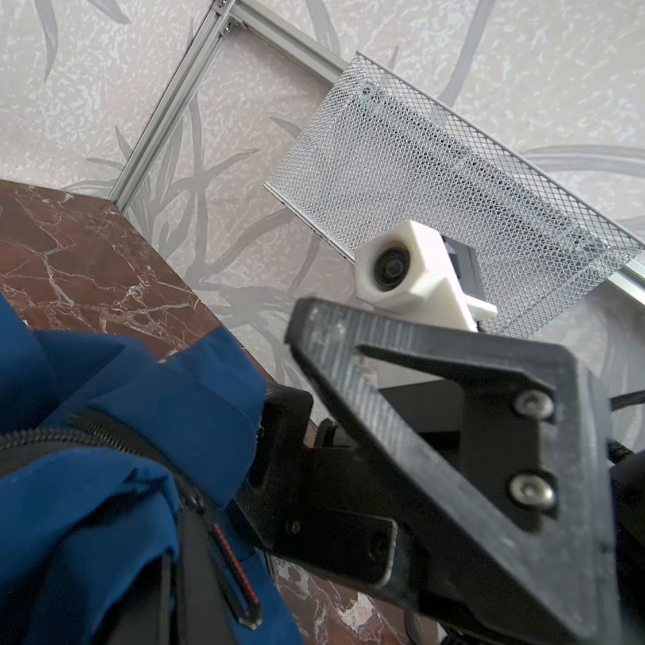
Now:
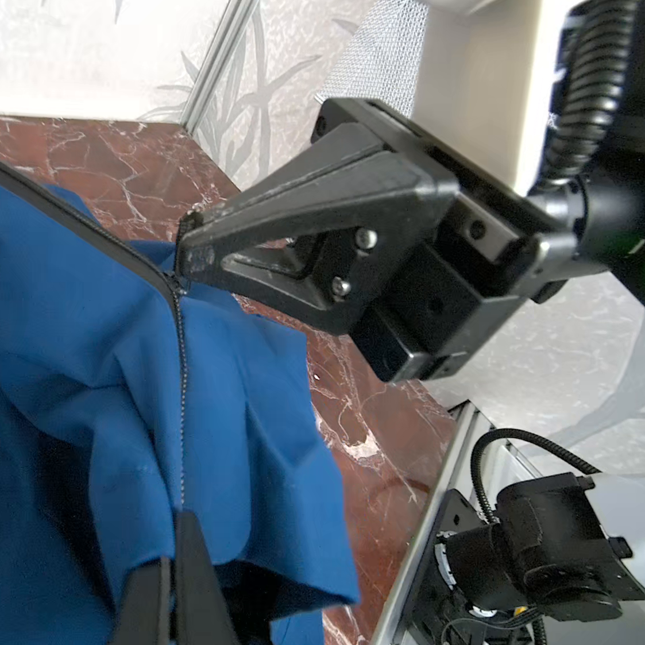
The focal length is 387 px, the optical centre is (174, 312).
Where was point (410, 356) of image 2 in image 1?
moved
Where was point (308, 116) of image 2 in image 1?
[247, 206]
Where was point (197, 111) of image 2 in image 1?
[129, 189]
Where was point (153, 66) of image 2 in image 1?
[84, 136]
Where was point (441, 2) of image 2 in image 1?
moved
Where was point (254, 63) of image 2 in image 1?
[191, 149]
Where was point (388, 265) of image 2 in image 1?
moved
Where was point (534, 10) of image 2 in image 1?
moved
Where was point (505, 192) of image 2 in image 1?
moved
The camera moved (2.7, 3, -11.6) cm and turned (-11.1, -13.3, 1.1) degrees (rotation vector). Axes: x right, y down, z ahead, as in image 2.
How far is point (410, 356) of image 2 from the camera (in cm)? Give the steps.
Match in image 1: it moved, so can't triangulate
Depth by eye ≈ 14.0 cm
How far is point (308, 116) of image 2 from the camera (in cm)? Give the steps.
Match in image 1: (247, 206)
Lens distortion: small, but non-square pixels can throw off triangulation
Depth by eye ≈ 69.5 cm
